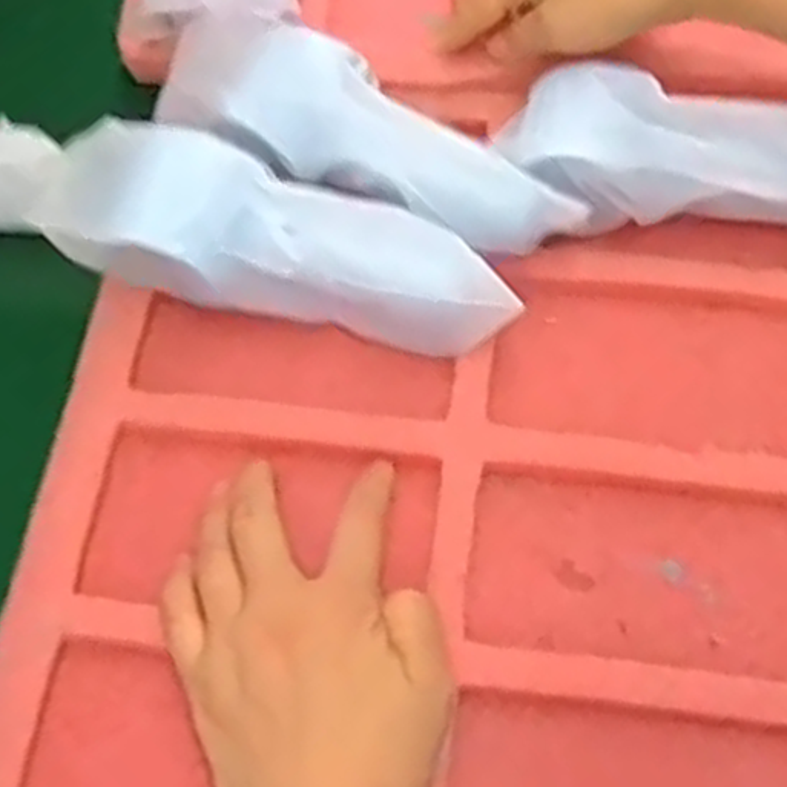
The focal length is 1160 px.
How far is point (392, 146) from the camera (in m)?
0.485
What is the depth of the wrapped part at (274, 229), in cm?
48.9
